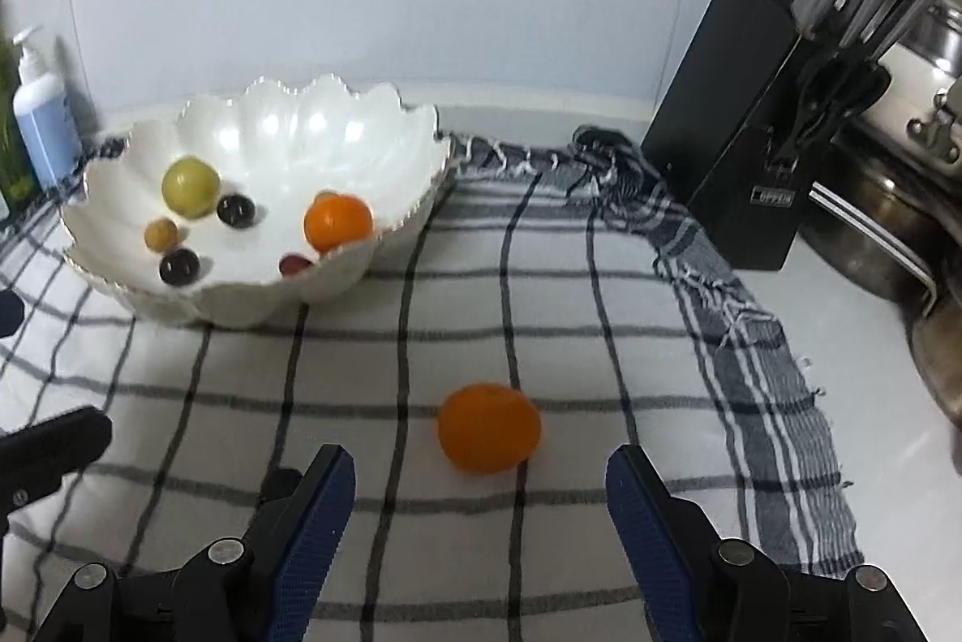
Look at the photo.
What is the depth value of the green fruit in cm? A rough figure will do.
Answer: 32 cm.
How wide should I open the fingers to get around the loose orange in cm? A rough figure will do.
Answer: 5 cm.
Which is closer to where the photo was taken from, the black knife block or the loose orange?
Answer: The loose orange.
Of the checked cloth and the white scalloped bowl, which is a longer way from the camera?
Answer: The checked cloth.
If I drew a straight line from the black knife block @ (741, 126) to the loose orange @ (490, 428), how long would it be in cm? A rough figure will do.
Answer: 26 cm.
